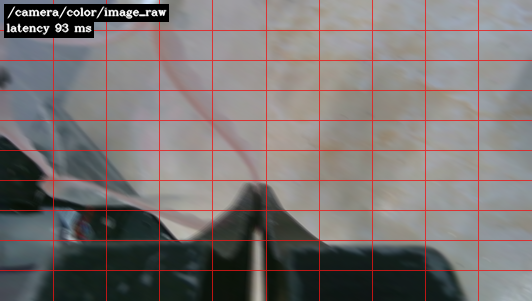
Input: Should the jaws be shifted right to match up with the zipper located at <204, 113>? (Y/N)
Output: N.
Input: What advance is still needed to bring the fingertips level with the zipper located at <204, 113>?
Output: 18.1 centimetres.
